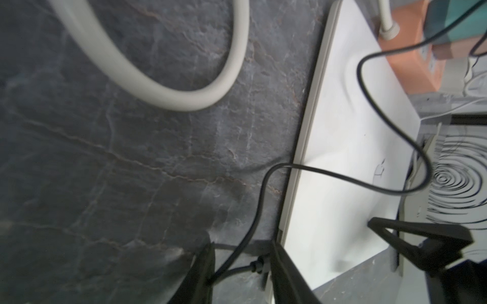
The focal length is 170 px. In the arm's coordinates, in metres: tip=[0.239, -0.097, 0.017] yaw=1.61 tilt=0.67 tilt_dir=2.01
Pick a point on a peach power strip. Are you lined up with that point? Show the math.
Peach power strip: at (418, 70)
Going straight down, the gripper lands at: (239, 247)
Gap right in the picture ≈ 0.220 m
Gap up in the picture ≈ 0.110 m
Picture right, in the arm's axes = (cos(yaw), sin(yaw)) = (cos(1.61), sin(1.61)) = (-0.039, 0.999)
Picture up, in the arm's axes = (-sin(yaw), cos(yaw)) = (-0.999, -0.039)
Move = gap right * picture right + gap up * picture up = 0.220 * (-0.039, 0.999) + 0.110 * (-0.999, -0.039) = (-0.118, 0.215) m
Goal = tip + move = (0.239, -0.097) + (-0.118, 0.215) = (0.121, 0.118) m
Length of the move = sqrt((-0.118)^2 + 0.215^2) = 0.245 m
Lined up (within 0.02 m)? 0.245 >= 0.02, so no
